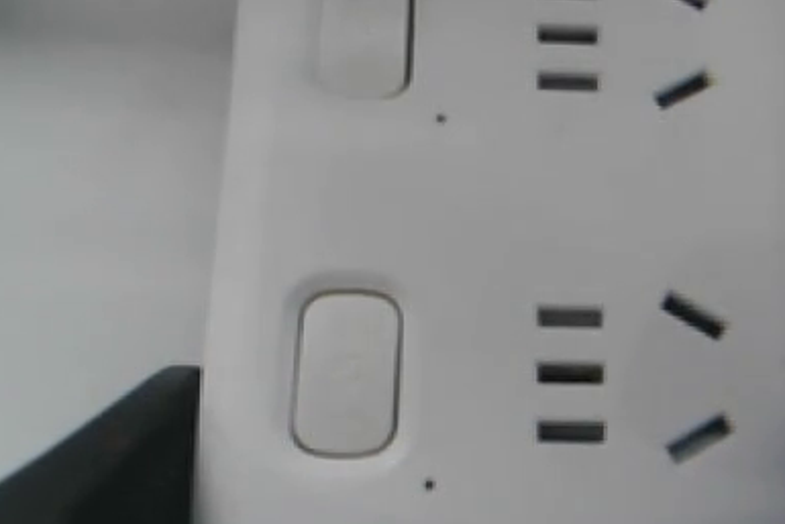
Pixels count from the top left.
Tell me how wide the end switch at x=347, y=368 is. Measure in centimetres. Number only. 1.1
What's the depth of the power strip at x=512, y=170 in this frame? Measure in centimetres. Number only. 11.4
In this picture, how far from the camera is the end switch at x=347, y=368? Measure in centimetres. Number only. 10.7
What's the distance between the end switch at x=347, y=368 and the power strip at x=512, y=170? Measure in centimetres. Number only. 2.9
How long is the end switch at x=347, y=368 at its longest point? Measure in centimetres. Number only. 1.7
